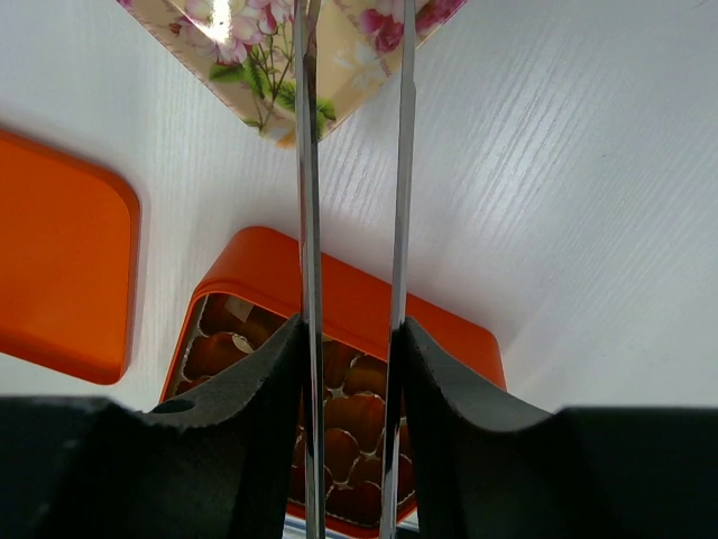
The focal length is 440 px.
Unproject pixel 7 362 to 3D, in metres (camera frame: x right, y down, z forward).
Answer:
(-0.289, 0.076, 0.356)

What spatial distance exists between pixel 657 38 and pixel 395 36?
107mm

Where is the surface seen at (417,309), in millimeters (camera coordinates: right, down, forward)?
(34, 24, 258)

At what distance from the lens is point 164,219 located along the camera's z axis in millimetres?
257

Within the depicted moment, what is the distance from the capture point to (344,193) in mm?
234

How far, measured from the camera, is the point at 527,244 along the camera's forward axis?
237 millimetres

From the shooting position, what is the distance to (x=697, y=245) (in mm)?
226

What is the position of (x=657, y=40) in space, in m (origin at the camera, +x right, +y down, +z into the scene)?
(0.121, -0.093, 0.178)

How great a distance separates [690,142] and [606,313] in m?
0.103

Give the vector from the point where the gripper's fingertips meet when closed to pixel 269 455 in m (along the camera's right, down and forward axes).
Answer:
(-0.013, 0.015, -0.072)

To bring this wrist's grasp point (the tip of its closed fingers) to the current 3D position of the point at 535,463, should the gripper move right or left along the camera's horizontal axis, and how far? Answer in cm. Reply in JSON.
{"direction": "right", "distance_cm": 1.8}

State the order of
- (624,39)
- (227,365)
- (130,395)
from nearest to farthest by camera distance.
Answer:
(624,39), (227,365), (130,395)

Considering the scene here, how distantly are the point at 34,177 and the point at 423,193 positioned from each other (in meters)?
0.222

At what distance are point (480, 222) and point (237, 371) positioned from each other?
0.565 feet

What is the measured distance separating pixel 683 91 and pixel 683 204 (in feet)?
0.185

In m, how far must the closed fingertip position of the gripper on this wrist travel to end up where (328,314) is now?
0.071

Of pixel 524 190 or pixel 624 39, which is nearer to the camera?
pixel 624 39

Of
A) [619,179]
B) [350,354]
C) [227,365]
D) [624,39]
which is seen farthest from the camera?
[227,365]

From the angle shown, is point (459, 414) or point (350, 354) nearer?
point (459, 414)

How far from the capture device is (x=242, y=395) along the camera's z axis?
3.10 inches

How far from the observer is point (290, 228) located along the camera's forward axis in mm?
249

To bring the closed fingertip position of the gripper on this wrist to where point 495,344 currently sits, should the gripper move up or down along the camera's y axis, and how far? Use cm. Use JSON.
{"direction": "down", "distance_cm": 2.8}

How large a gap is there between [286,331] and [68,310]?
267 millimetres

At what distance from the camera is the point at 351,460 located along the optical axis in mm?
297

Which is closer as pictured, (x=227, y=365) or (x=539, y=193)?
(x=539, y=193)

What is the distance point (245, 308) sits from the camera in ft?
0.786

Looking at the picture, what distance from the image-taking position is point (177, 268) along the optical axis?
277mm
